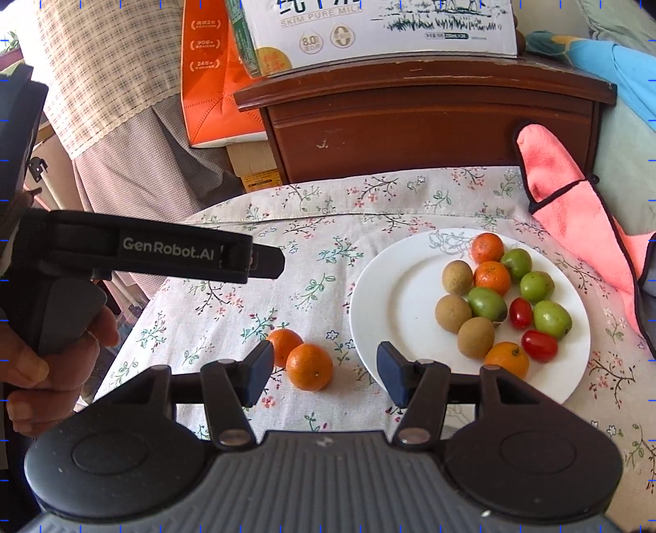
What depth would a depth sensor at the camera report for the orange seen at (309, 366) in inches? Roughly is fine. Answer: 8
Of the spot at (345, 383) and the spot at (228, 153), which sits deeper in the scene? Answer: spot at (228, 153)
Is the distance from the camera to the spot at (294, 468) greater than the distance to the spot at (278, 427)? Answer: no
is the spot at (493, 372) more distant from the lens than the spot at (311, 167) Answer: no
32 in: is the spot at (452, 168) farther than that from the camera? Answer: no
